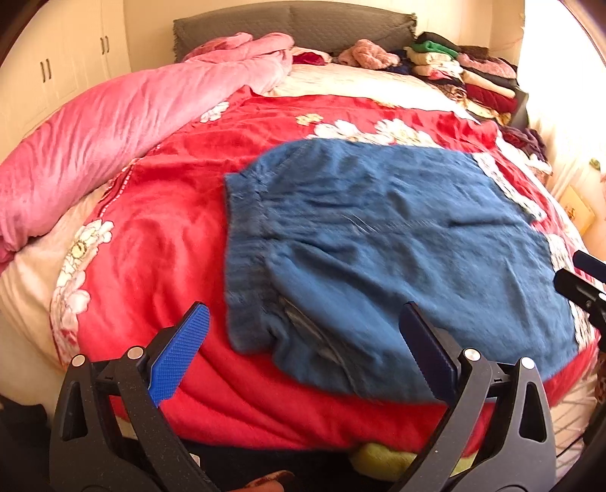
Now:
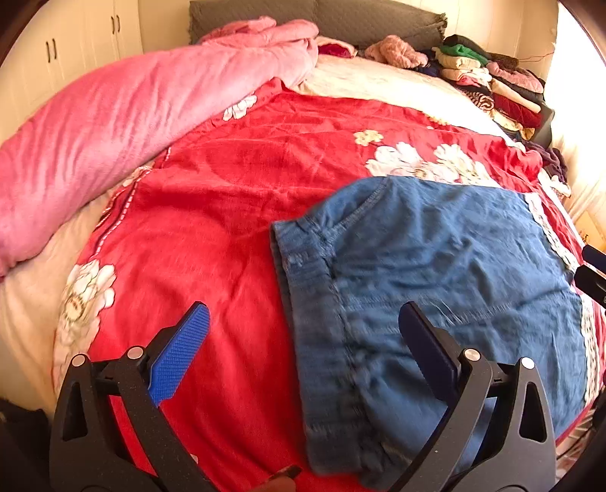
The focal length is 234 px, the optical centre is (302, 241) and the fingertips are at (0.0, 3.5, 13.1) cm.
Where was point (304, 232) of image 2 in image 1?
[244, 177]
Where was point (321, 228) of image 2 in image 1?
[257, 173]
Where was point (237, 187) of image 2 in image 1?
[204, 160]
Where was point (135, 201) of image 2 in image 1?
[131, 178]
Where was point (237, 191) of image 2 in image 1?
[204, 162]
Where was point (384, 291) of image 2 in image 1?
[299, 206]
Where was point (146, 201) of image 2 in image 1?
[139, 178]
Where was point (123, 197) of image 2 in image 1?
[122, 177]
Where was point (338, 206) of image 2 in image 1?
[270, 159]
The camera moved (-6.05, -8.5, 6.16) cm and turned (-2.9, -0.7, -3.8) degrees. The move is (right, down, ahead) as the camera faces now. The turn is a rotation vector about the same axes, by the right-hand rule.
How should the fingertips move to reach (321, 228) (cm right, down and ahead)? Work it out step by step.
Match in image 1: (257, 173)
Lens distortion: small
Corrected for the turn = (257, 173) rotated by (2.9, 0.7, 3.8) degrees = (264, 157)
Parallax in y = 157 − 228 = -71 px
Pixels from centre = 157 − 241 = -84 px
Depth = (focal length × move down − pixels from centre × move ahead) / parallax = (234 × (-8.5) − (-84) × 6.16) / (-71) = (-1989 − (-517.44)) / (-71) = -1471.56 / (-71) = 20.7 cm
Right of the camera = (x − centre x) × depth / focal length = (321 − 302) × 20.7 / 234 = 1.7 cm
Down from the camera = (y − centre y) × depth / focal length = (228 − 241) × 20.7 / 234 = -1.1 cm
Offset = (right, down, depth) − fingertips = (1.7, -1.1, 20.7) − (0.0, 3.5, 13.1) = (1.7, -4.6, 7.6) cm
Would closing now pinch that exact spot? no
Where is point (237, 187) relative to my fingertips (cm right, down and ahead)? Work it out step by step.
Match in image 1: (204, 160)
Lens distortion: too large to triangulate
Estimated depth ≈ 23.6 cm
Right of the camera ≈ -6.9 cm
Down from the camera ≈ -5.7 cm
Offset = (right, down, depth) − fingertips = (-6.9, -5.7, 23.6) − (0.0, 3.5, 13.1) = (-6.9, -9.2, 10.5) cm
Would closing now pinch that exact spot? no
